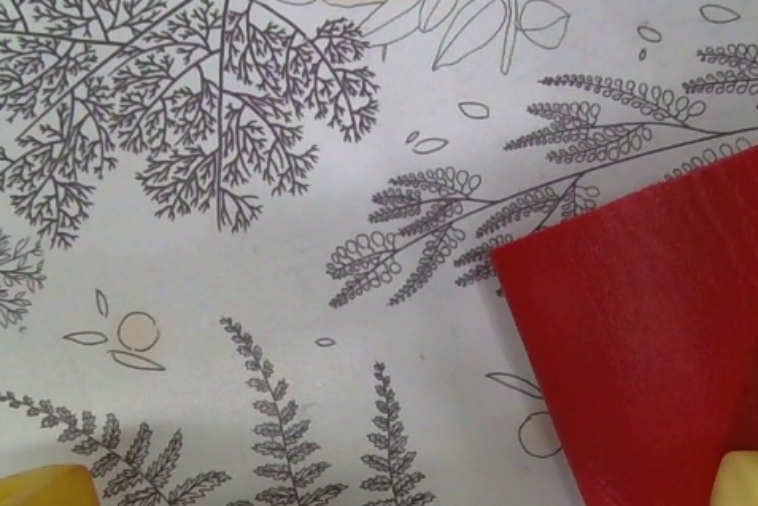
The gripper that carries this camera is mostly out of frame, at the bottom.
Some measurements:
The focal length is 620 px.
| gripper lateral delta to the flat bright-red folding card holder @ [706, 390] | right 5 centimetres |
